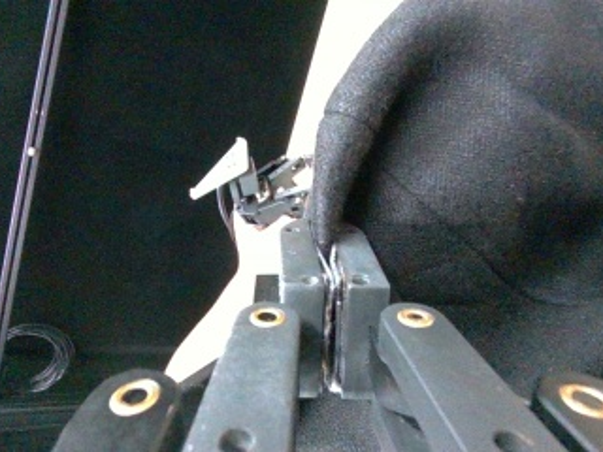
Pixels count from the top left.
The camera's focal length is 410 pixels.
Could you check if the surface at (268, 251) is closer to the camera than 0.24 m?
no
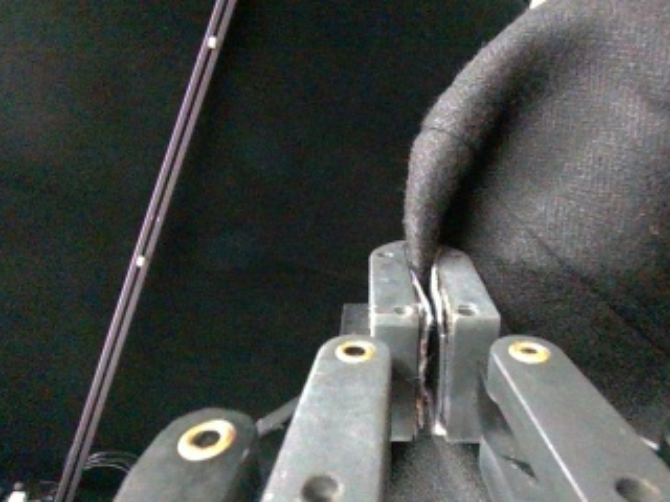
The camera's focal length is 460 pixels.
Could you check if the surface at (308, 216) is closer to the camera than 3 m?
yes
